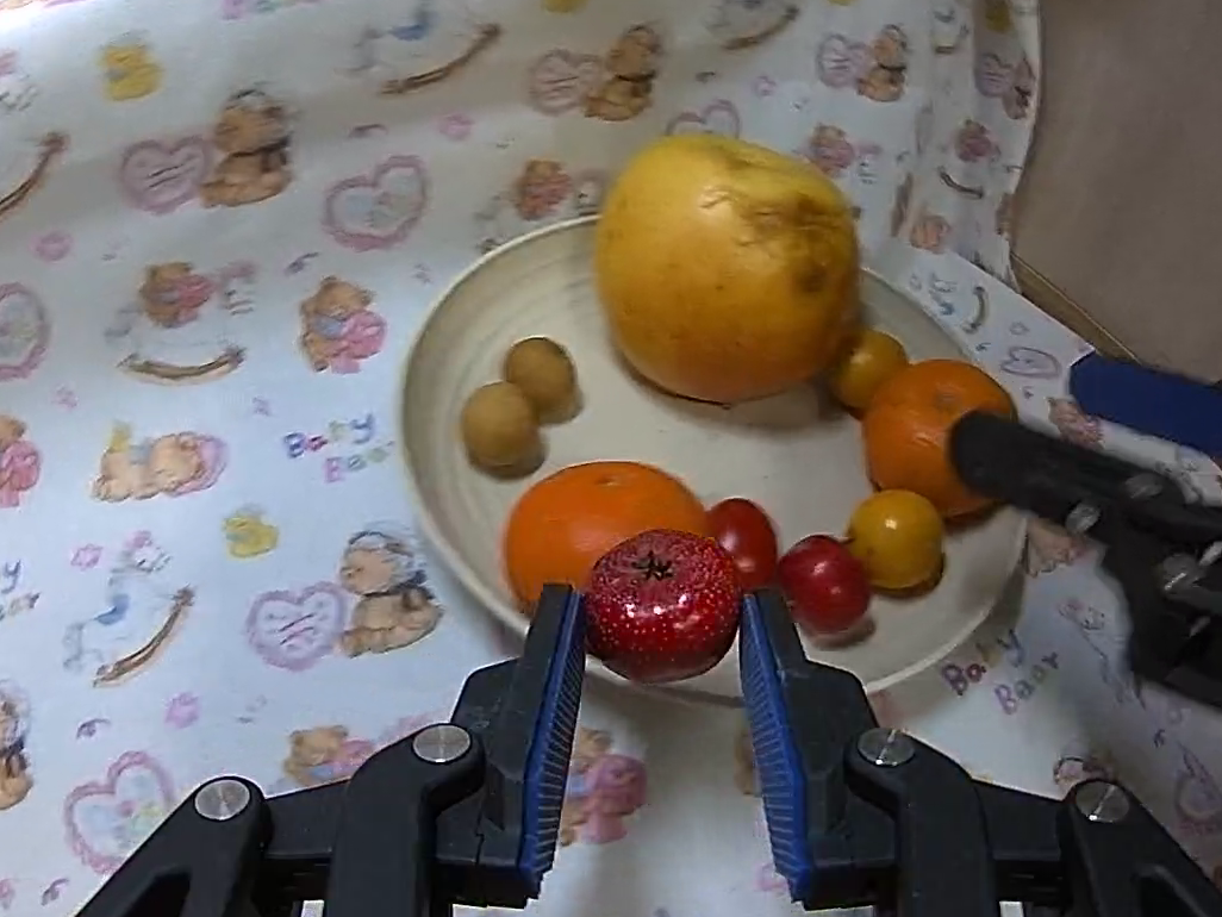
Question: Determine the physical width of the small red speckled fruit at (660, 598). I need it in inches.
Answer: roughly 1.0 in

Question: Tell me how far into the scene the plate at (786, 453) sits, measured from the camera. I need it in inches.
Answer: roughly 9.1 in

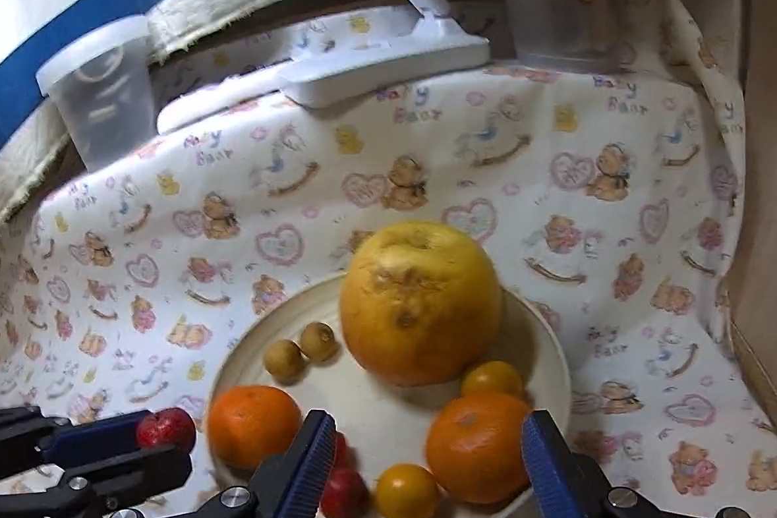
Question: Determine the physical width of the big yellow pomelo at (420, 304). I need it in inches.
Answer: roughly 3.2 in

Question: Tell me how far into the scene the darker red fruit at (167, 426) sits, measured from the camera. I need it in inches.
Answer: roughly 5.1 in

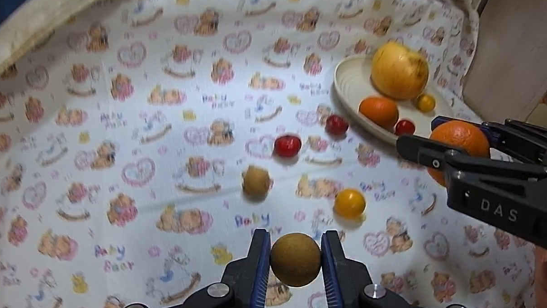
Question: Determine the physical width of the orange at (380, 109). I need it in inches.
Answer: roughly 1.8 in

Question: Tell me how far into the scene the orange at (380, 109) sits, measured from the camera. I need it in inches.
Answer: roughly 11.9 in

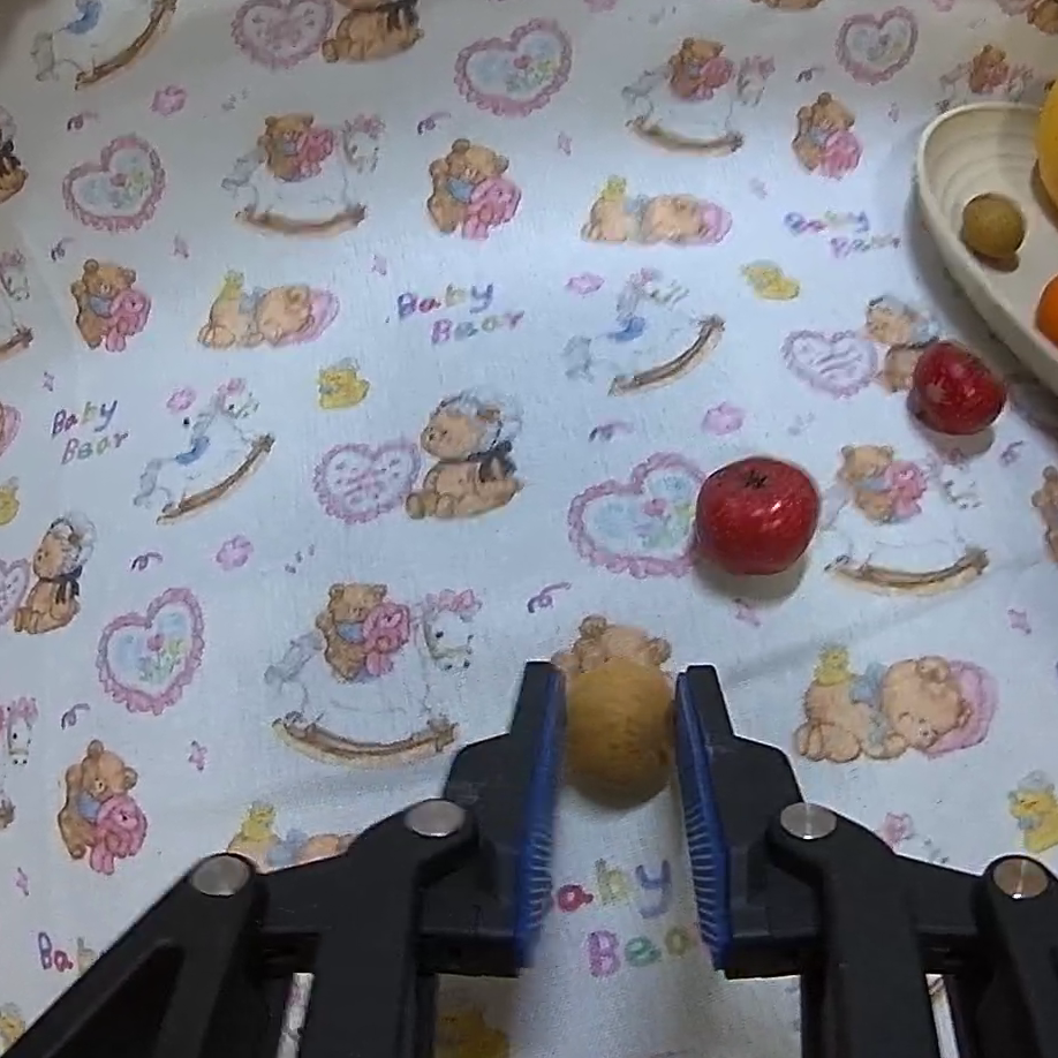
Question: Determine the physical width of the small bright red fruit at (760, 505). I need it in inches.
Answer: roughly 1.0 in

Question: Tell me how far into the scene the small bright red fruit at (760, 505) sits, measured from the camera. I need it in inches.
Answer: roughly 5.7 in

